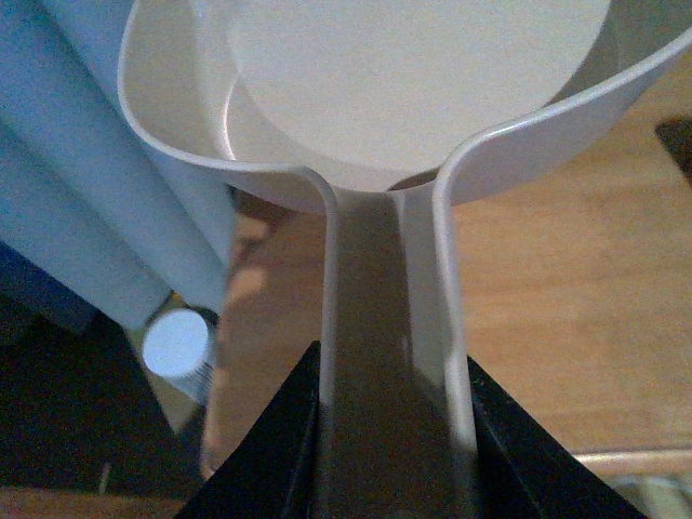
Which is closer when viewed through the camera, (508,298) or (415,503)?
(415,503)

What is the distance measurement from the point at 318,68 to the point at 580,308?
219 millimetres

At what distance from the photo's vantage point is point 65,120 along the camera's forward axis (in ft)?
1.511

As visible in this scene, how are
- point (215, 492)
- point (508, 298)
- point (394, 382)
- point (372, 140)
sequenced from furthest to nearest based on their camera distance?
point (508, 298) > point (372, 140) > point (394, 382) > point (215, 492)

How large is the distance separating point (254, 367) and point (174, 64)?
7.35 inches

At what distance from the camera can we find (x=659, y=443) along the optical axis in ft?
0.766

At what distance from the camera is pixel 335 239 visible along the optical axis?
0.093 m

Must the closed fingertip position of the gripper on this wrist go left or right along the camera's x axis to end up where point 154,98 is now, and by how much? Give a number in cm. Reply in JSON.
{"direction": "left", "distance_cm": 8.3}

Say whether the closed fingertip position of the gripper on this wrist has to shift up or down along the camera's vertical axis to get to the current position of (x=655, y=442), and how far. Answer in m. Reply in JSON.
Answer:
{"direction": "down", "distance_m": 0.076}

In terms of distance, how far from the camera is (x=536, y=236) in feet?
1.028

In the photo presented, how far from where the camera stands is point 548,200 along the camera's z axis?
0.329 m

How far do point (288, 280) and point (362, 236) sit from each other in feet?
0.741

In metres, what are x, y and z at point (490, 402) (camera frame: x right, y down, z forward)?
(0.027, 0.025, 0.079)

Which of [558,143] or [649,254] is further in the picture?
[649,254]

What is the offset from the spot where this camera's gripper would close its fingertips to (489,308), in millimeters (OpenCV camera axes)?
(88, 8, 187)

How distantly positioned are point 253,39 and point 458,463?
20.9 centimetres

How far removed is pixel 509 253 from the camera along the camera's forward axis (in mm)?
309

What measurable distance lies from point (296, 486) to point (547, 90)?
0.163 metres

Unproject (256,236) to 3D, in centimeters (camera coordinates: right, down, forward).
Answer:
(-7.1, -2.3, 34.8)

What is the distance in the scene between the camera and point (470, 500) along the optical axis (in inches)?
2.71

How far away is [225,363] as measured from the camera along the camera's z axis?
0.293 m

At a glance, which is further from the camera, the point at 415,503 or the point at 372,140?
the point at 372,140

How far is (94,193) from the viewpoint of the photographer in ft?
1.787

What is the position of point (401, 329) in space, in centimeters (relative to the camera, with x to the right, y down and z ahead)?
(1.2, 1.4, 9.4)

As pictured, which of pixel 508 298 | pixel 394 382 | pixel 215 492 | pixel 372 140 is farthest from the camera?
pixel 508 298

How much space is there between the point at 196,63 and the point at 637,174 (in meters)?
0.323

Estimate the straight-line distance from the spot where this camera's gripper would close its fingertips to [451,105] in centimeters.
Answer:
11.6
